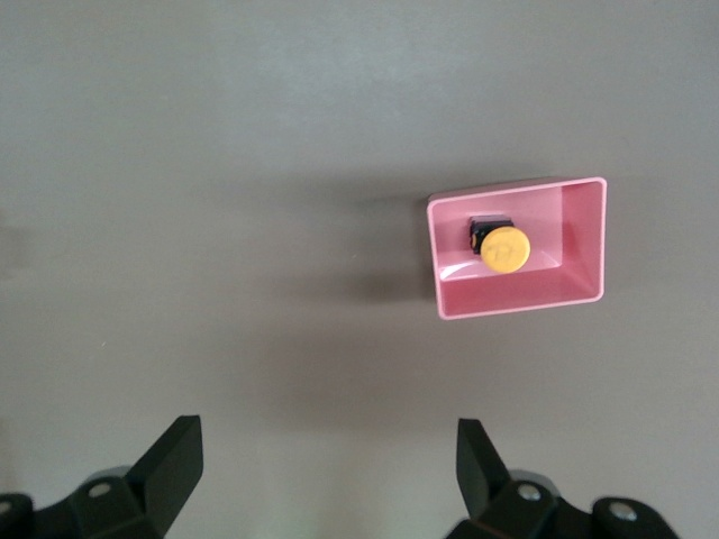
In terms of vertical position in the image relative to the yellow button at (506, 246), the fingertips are further down.
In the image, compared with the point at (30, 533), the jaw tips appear higher.
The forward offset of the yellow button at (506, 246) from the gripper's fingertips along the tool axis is 19.4 centimetres.
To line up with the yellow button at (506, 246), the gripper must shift right.
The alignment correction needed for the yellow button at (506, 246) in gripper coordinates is 12.9 centimetres right and 5.8 centimetres up.
